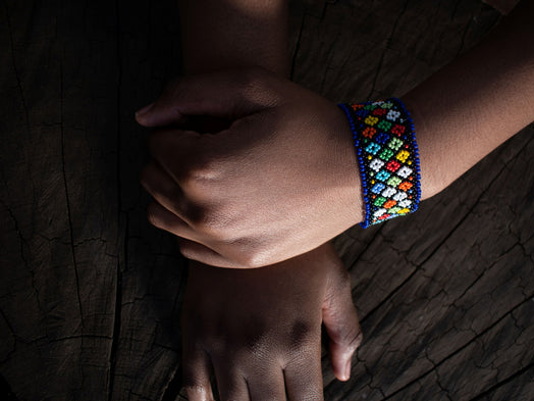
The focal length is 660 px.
How wide do my fingers need to spread to hold the beaded bracelet located at 385,158? ~2.8 cm
What's the depth to the beaded bracelet located at 385,158? ~30.2 cm
